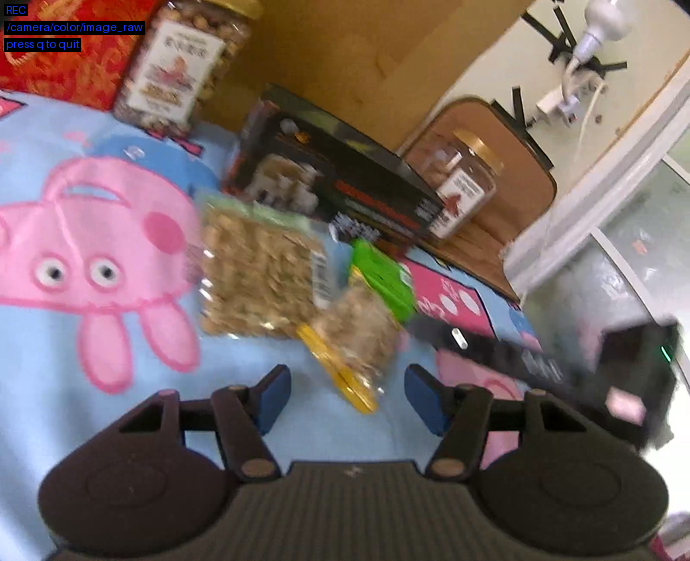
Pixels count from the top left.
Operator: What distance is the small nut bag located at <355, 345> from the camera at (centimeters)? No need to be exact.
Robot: 18
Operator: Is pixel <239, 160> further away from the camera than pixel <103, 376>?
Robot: yes
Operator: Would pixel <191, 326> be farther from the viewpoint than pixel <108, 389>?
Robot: yes
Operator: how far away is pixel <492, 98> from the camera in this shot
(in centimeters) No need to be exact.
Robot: 40
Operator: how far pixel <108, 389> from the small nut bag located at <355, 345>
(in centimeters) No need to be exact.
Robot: 13
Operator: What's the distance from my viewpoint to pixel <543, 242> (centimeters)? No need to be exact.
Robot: 61
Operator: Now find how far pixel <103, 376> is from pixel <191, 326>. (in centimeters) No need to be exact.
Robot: 5
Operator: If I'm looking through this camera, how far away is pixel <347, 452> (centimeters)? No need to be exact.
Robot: 15
